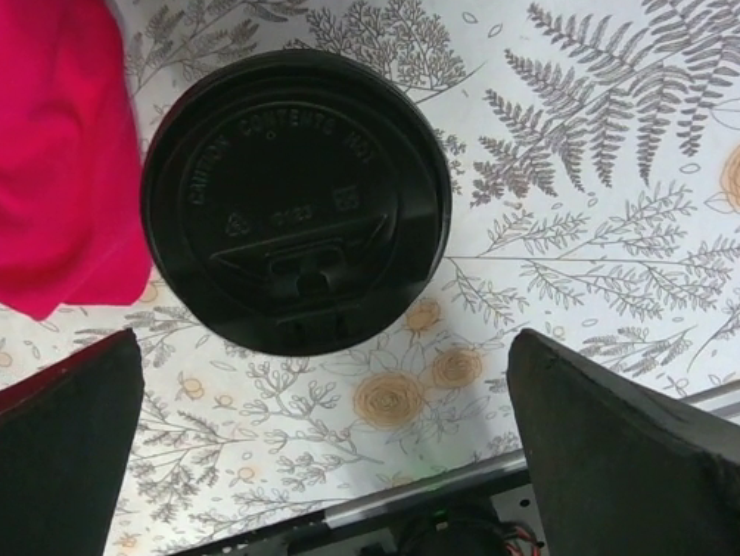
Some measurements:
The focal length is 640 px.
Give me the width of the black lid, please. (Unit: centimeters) The real width of the black lid is roughly 8.4 cm.
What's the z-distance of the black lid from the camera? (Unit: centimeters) The camera is separated from the black lid by 17.1 cm.
